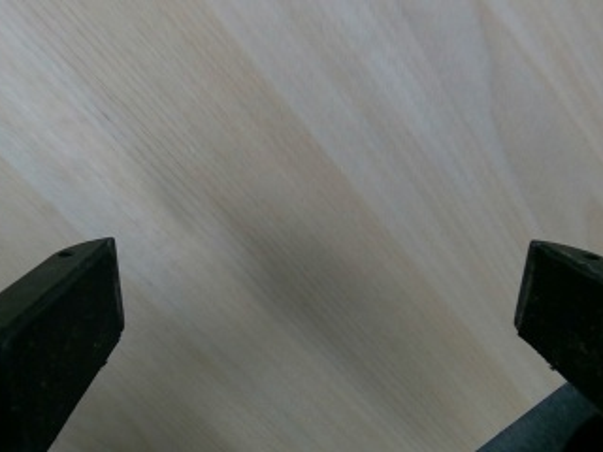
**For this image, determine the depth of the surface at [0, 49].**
Approx. 4.8in

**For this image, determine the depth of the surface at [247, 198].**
Approx. 5.7in

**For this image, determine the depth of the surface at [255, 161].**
Approx. 5.6in

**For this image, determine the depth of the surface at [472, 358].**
Approx. 6.8in

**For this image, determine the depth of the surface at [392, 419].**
Approx. 6.9in

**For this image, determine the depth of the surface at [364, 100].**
Approx. 5.6in

